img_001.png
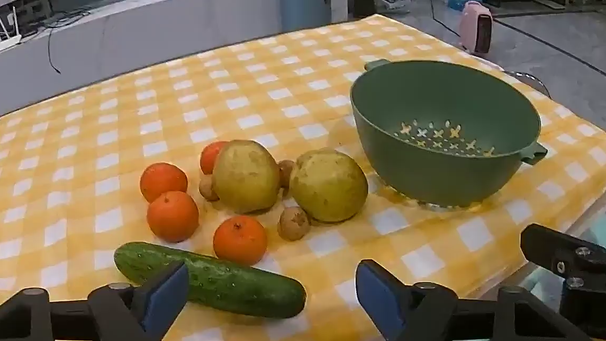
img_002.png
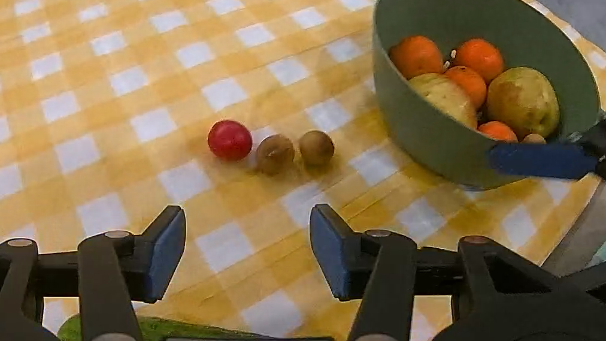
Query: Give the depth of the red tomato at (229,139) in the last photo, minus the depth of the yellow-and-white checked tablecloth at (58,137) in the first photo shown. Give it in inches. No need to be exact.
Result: -9 inches
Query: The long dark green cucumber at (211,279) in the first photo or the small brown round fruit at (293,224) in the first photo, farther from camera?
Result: The small brown round fruit
